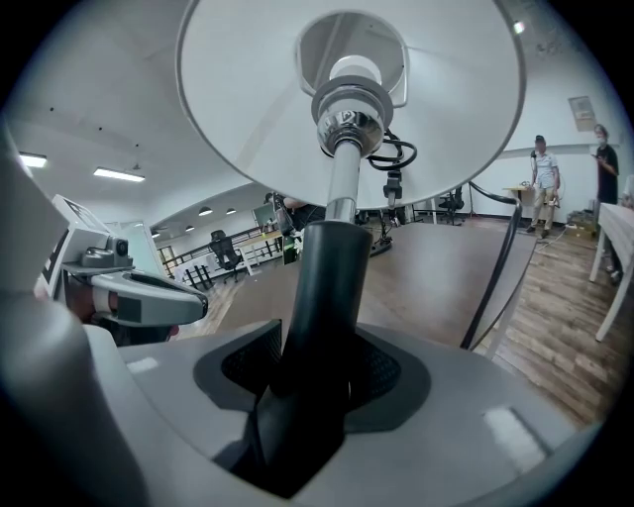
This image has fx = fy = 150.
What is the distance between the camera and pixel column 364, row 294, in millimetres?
379

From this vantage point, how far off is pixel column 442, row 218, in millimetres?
2904

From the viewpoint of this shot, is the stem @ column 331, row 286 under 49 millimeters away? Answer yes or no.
no

